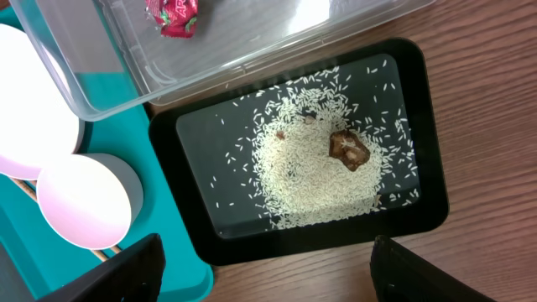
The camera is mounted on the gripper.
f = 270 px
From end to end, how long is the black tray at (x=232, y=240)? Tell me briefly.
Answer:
My estimate is 11 inches.
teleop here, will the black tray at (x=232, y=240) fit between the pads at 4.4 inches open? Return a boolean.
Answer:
false
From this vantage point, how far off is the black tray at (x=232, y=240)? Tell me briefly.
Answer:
Somewhere near 14 inches.
